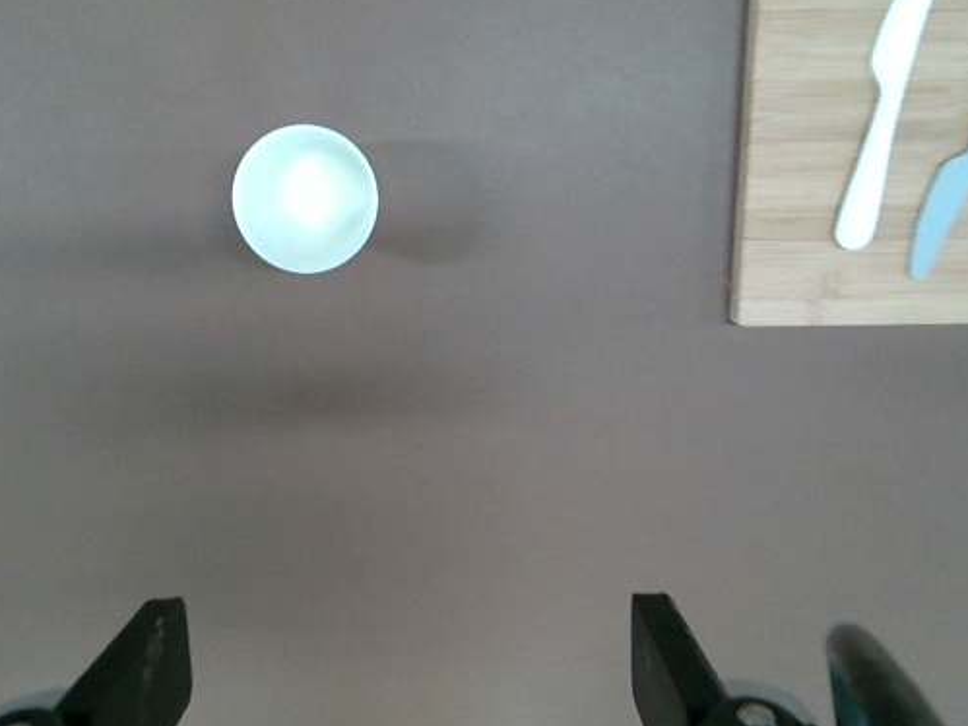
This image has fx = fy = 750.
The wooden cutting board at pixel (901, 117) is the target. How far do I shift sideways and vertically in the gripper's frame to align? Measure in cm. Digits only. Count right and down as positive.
(27.7, -15.5)
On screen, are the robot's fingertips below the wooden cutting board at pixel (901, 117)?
yes
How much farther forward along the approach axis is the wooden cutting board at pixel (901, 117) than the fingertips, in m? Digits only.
0.296
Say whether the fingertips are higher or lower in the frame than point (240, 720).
higher
